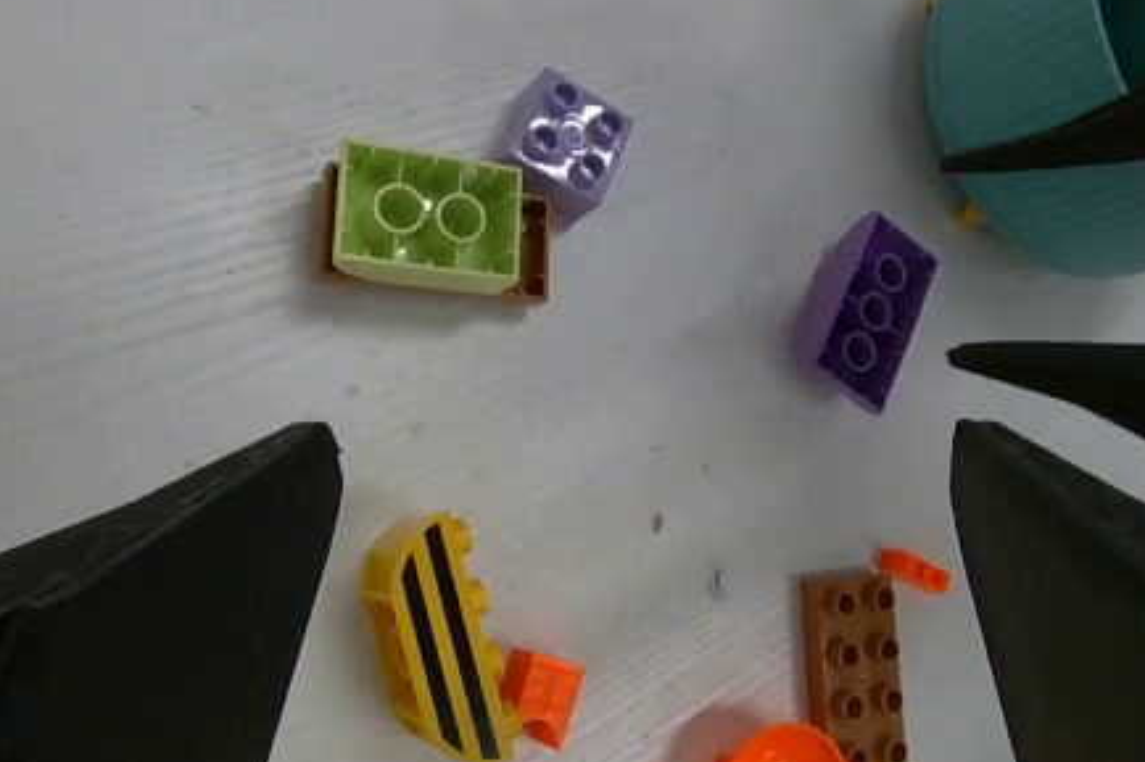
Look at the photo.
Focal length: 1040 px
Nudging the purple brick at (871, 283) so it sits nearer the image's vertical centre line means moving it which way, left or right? left
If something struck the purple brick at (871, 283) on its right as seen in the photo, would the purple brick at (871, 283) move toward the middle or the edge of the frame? the middle
